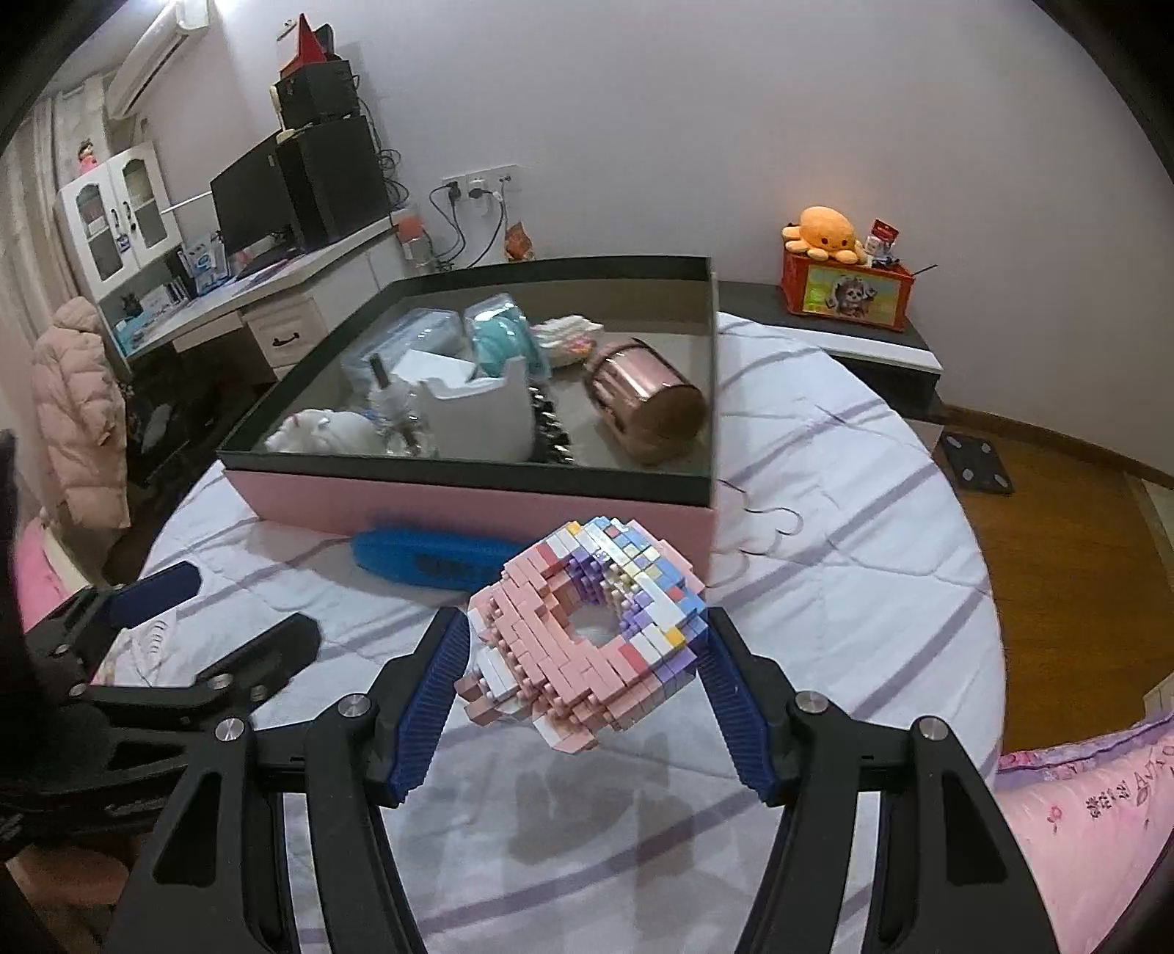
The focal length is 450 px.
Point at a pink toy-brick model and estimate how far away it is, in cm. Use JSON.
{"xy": [536, 671], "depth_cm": 9.5}
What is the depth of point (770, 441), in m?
0.227
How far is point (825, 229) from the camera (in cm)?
78.4
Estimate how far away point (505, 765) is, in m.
0.140
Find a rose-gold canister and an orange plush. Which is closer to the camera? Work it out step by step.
Rose-gold canister: pixel (654, 412), depth ≈ 20.2 cm
Orange plush: pixel (821, 233), depth ≈ 79.6 cm
Compare the depths: 20.2 < 79.6
Closer: rose-gold canister
